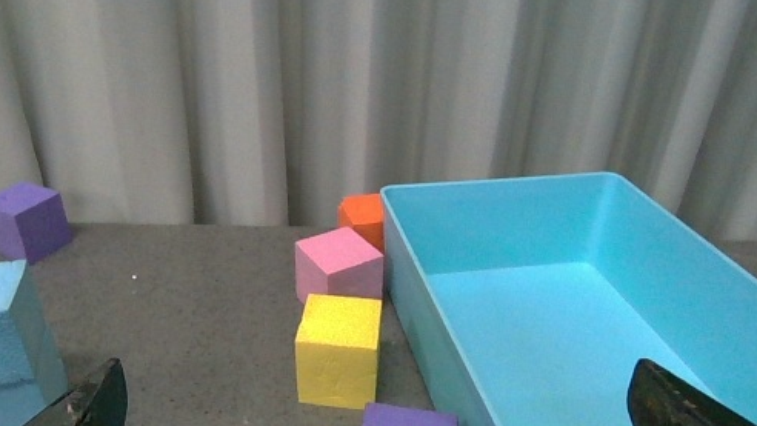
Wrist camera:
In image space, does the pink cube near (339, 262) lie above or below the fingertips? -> Above.
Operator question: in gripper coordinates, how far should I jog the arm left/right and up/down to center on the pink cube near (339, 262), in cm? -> 1.2 cm to the right, 21.3 cm down.
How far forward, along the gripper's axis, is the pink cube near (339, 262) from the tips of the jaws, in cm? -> 37.2 cm.
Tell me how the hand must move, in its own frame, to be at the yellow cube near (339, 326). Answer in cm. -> 0.9 cm to the right, 20.8 cm down, 27.7 cm forward.
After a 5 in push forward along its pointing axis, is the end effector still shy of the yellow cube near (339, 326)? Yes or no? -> Yes.
